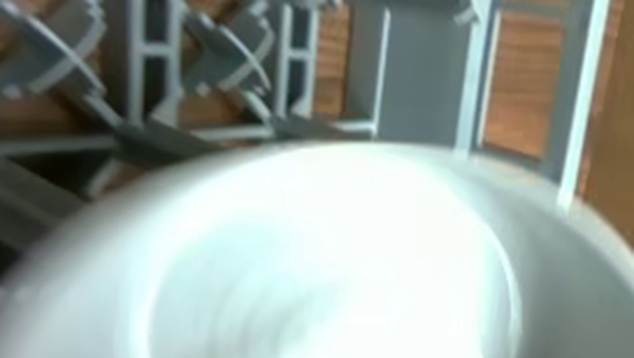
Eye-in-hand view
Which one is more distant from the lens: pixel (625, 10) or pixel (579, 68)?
Pixel (625, 10).

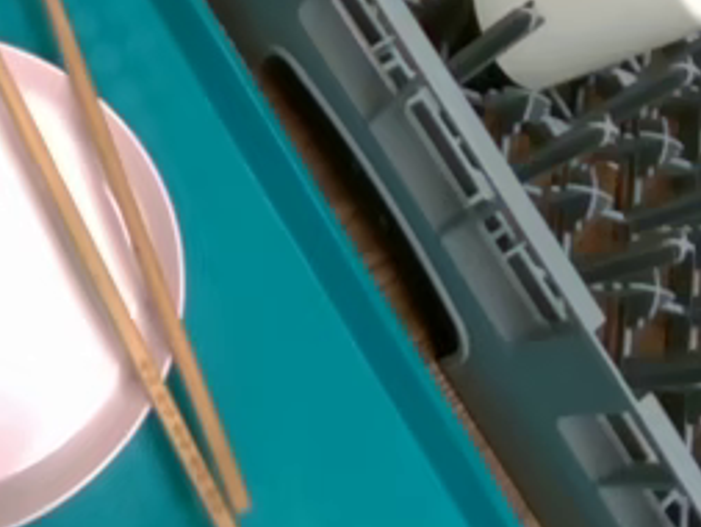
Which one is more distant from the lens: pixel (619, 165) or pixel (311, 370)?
Pixel (619, 165).

